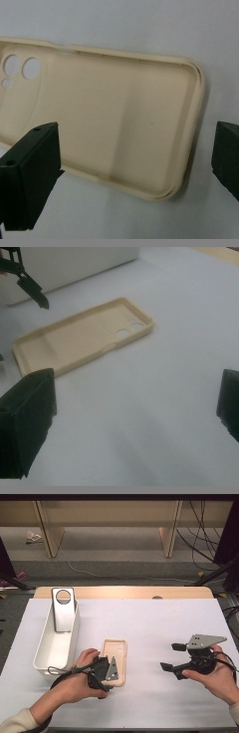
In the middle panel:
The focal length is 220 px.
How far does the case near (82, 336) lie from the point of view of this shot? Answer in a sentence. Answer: Relative to the camera, the case near (82, 336) sits at a depth of 27.7 centimeters.
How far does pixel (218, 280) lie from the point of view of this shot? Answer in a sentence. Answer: Relative to the camera, pixel (218, 280) sits at a depth of 34.5 centimeters.
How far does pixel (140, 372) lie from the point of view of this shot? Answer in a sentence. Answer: Relative to the camera, pixel (140, 372) sits at a depth of 23.5 centimeters.
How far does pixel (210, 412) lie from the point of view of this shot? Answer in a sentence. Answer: Relative to the camera, pixel (210, 412) sits at a depth of 20.0 centimeters.
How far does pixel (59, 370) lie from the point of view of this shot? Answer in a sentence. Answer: Relative to the camera, pixel (59, 370) sits at a depth of 23.8 centimeters.
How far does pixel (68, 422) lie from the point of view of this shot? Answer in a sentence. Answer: Relative to the camera, pixel (68, 422) sits at a depth of 20.3 centimeters.
